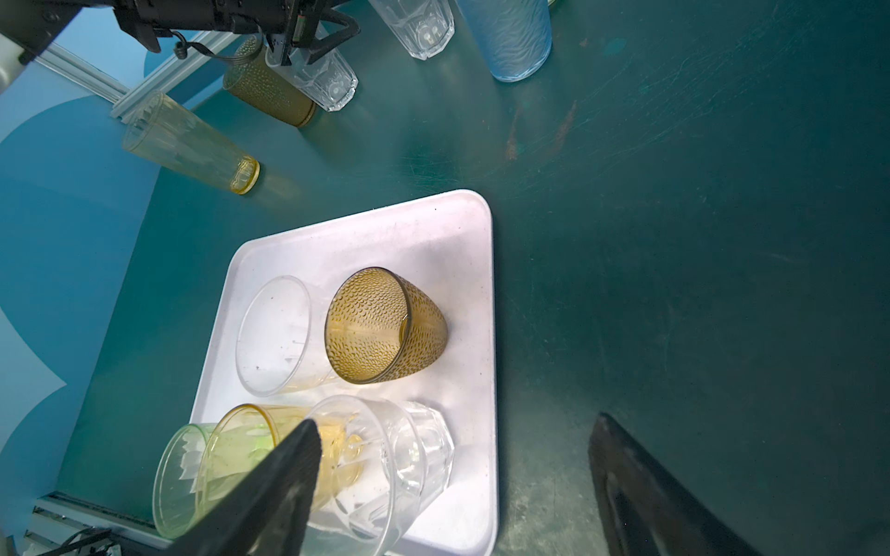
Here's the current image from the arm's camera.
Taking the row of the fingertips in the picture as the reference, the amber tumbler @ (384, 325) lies above it.
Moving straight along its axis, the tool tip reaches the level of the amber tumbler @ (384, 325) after 15.8 cm.
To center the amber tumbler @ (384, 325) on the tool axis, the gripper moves 5.3 cm left and 8.8 cm down.
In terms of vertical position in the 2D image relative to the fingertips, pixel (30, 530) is further down.
